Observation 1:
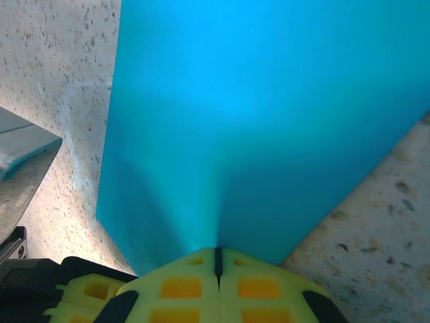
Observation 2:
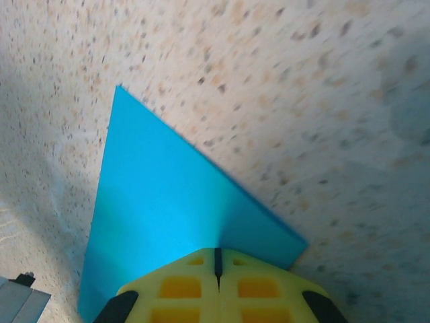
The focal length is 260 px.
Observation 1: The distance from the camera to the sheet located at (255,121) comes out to 73mm.
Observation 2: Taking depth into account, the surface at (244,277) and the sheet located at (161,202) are 51mm apart.
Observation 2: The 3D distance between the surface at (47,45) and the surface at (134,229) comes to 109mm.
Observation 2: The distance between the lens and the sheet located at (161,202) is 108mm.
